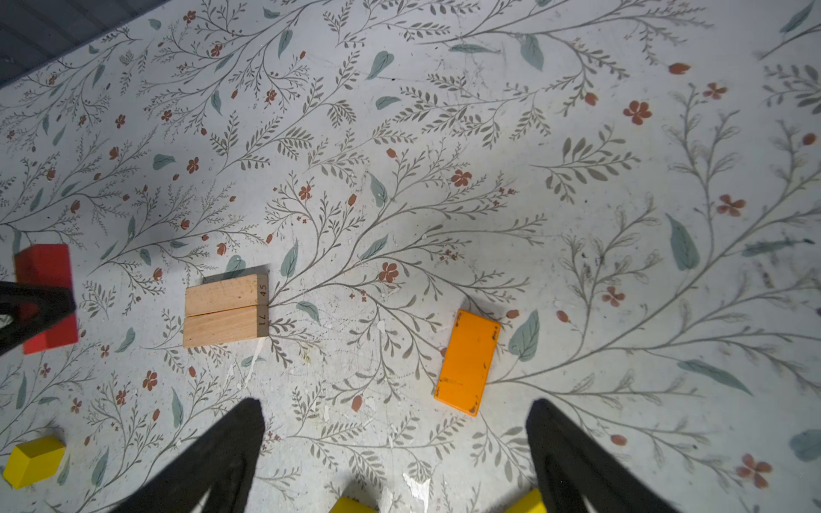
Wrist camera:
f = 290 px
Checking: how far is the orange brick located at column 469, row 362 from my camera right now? 18.8 cm
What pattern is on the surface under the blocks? It has a print of thin branching stems with green leaves and small reddish flowers on a white background.
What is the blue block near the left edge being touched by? That block is red, not blue; a dark gripper part overlaps it.
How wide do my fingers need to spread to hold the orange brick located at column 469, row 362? 2.9 cm
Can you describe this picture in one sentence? Several coloured and plain wooden blocks sit on a white surface with a leafy floral print, with dark gripper parts showing at the edges of the view.
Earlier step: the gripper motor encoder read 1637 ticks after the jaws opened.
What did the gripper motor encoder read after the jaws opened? It read 1637 ticks.
